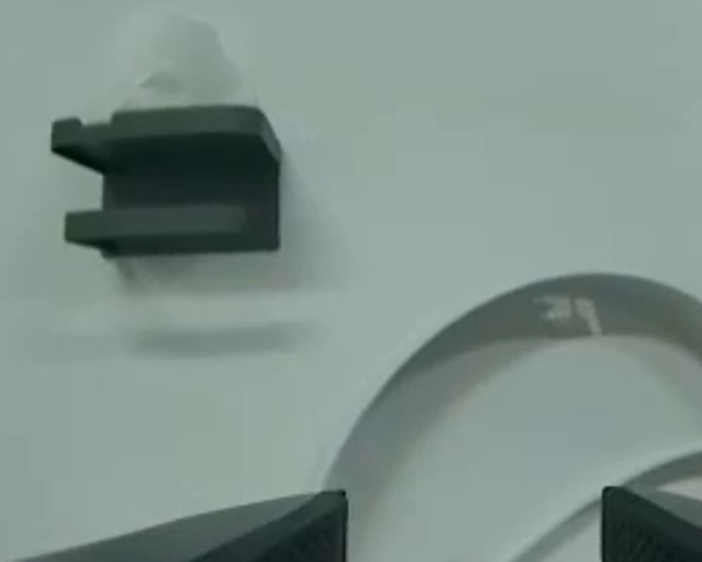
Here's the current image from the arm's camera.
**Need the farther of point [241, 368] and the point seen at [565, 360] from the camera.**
Point [241, 368].

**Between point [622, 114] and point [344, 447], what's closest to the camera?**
Point [344, 447].

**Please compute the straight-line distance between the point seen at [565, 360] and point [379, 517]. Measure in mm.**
Roughly 132 millimeters.

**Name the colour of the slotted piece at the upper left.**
The slotted piece is dark grey, close to black.

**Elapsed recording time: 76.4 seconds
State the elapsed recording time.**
The elapsed recording time is 76.4 seconds.

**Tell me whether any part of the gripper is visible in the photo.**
Yes, it is.

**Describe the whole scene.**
A dark, slotted block-like piece sits against a plain pale surface, with a whitish patch just above it. A pale, curved, ring-like object is partly in view at the lower right. The dark tips of the gripper show along the bottom edge.

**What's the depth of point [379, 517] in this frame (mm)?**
Roughly 184 millimeters.

